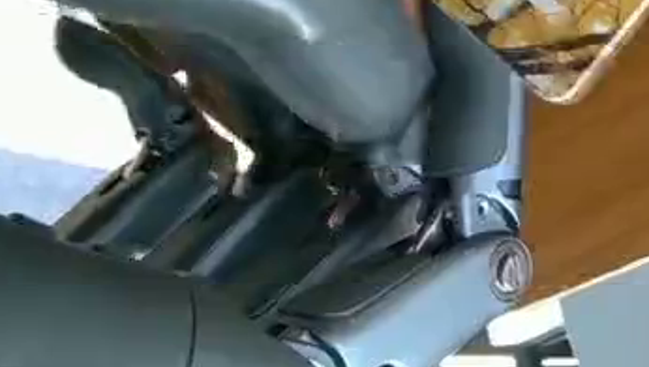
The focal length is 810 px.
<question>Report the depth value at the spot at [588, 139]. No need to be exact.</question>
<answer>20 cm</answer>
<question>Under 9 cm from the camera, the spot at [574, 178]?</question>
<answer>no</answer>
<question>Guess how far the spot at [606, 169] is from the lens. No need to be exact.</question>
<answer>19 cm</answer>
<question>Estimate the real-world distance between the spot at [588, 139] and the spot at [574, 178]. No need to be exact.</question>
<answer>1 cm</answer>
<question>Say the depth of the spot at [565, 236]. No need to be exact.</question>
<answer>20 cm</answer>
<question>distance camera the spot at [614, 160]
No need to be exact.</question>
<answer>19 cm</answer>
